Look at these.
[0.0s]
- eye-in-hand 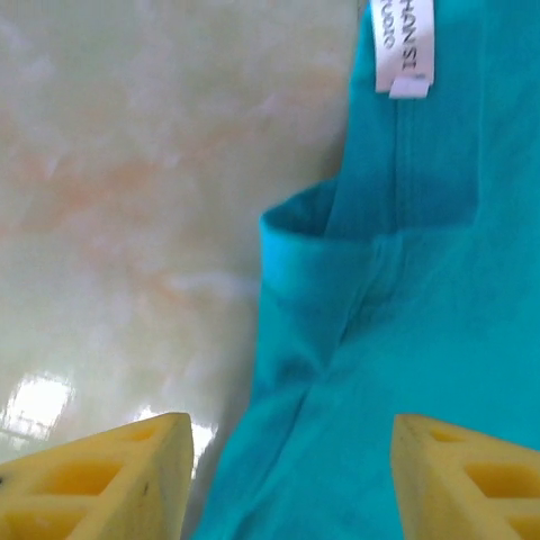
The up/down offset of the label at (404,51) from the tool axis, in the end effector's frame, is 66 mm up.
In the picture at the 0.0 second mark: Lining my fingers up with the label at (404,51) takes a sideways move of 32 mm right.
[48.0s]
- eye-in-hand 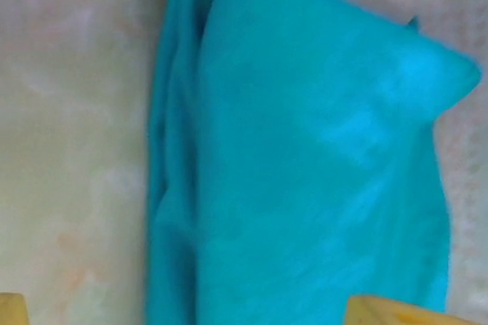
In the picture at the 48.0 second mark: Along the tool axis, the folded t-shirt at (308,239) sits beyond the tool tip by 56 mm.
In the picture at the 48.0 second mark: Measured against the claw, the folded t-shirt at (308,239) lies right.
